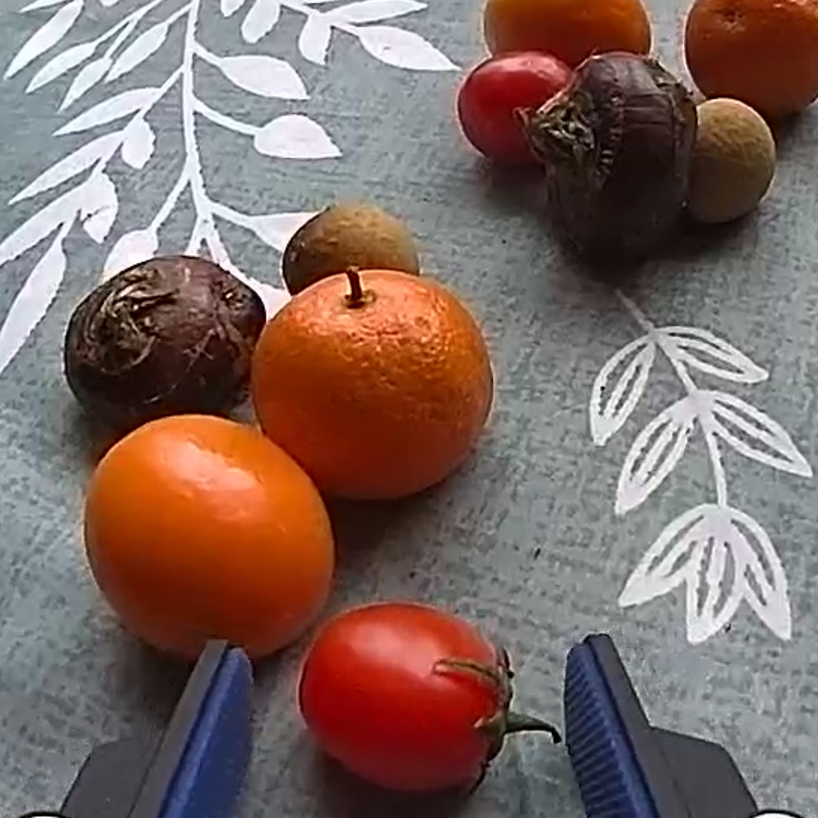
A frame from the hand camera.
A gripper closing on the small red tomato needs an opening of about 0.03m.
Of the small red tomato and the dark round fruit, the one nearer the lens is the small red tomato.
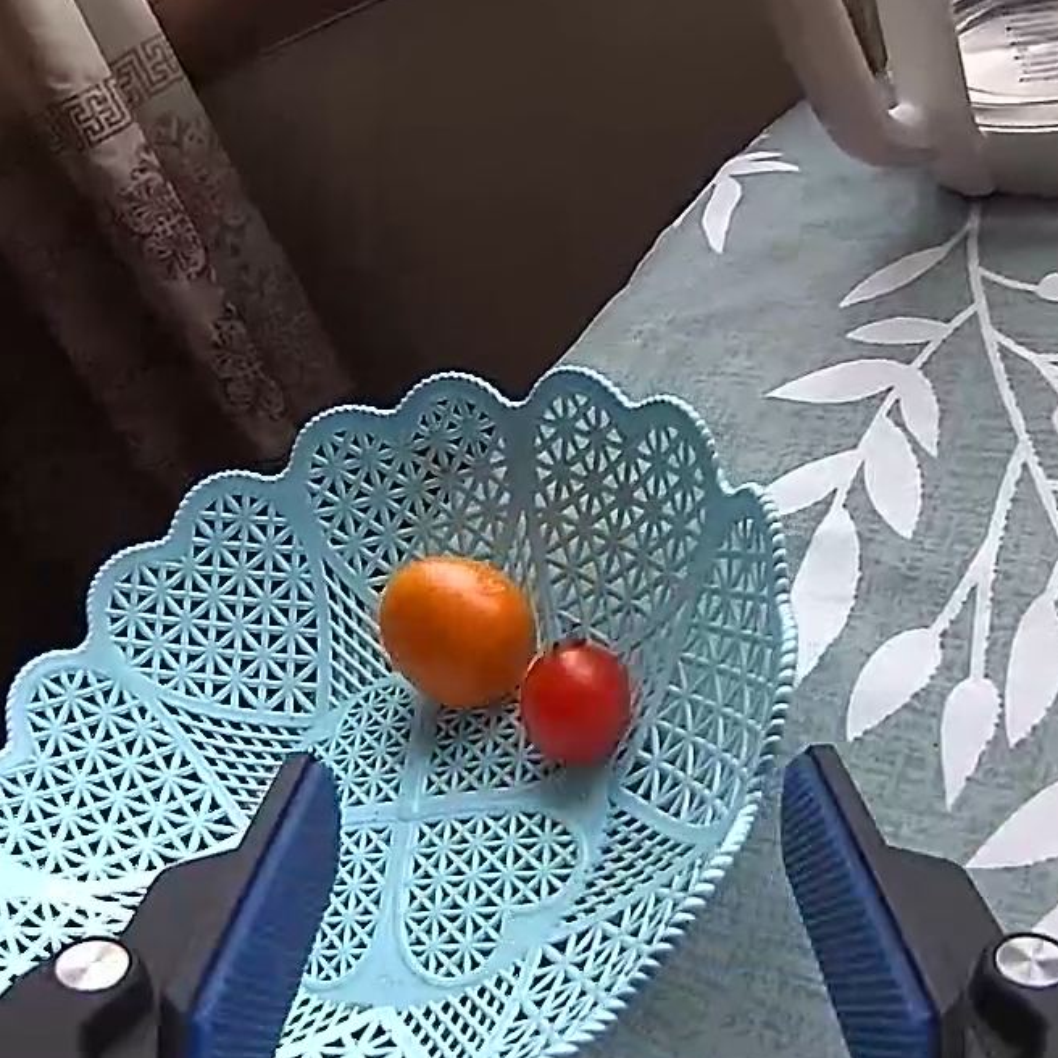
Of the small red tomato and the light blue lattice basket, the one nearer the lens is the small red tomato.
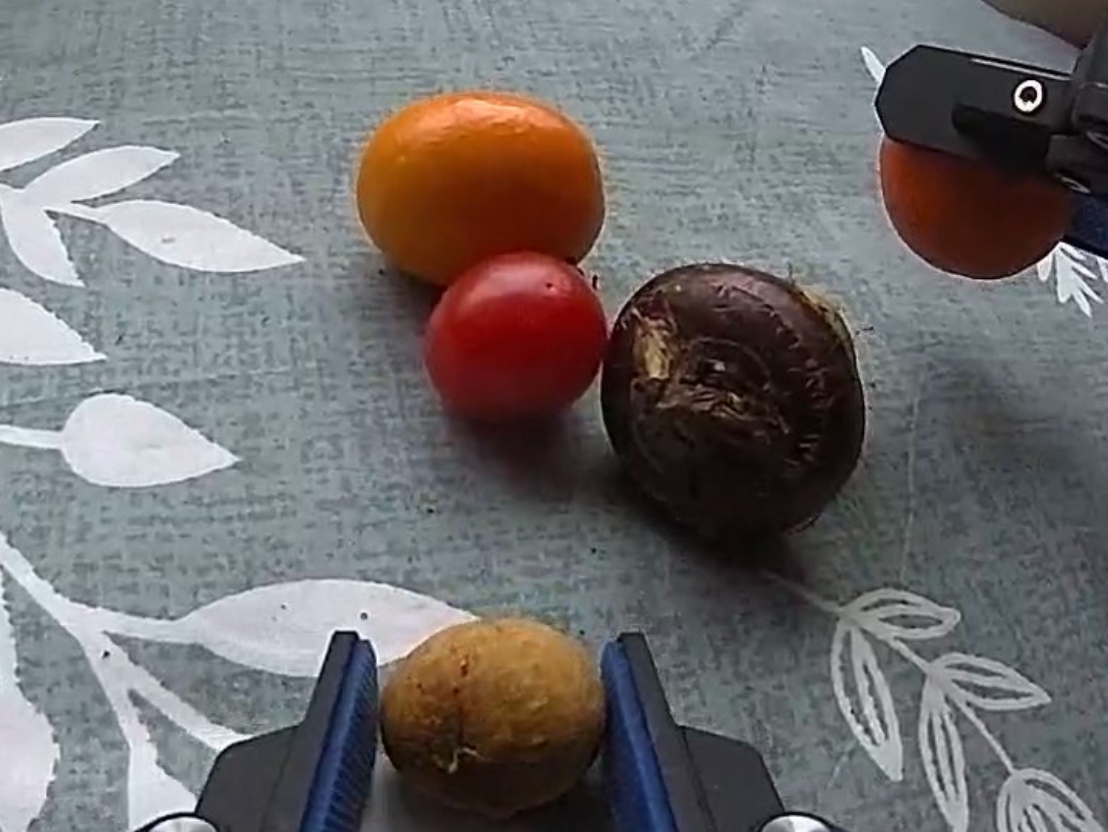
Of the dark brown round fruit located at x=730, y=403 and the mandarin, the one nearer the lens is the dark brown round fruit.
